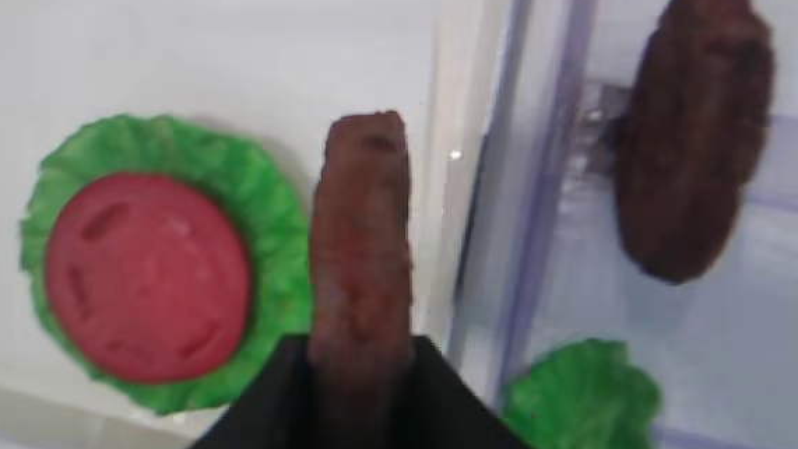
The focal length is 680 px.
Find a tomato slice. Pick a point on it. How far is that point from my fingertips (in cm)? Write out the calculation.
Where the fingertips would meet: pixel (353, 379), depth ≈ 12.2 cm
Tomato slice: pixel (148, 283), depth ≈ 25.6 cm
Forward = object depth - fingertip depth = 25.6 - 12.2 = 13.4 cm
Right of the fingertips ≈ -7.7 cm
Down from the fingertips ≈ -0.9 cm
Distance = sqrt(forward^2 + right^2 + down^2) = sqrt(13.4^2 + (-7.7)^2 + (-0.9)^2) = 15.5 cm
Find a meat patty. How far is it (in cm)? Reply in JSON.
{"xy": [692, 136], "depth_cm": 16.6}
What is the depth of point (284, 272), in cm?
25.8
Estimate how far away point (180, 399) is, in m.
0.270
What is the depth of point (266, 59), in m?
0.269
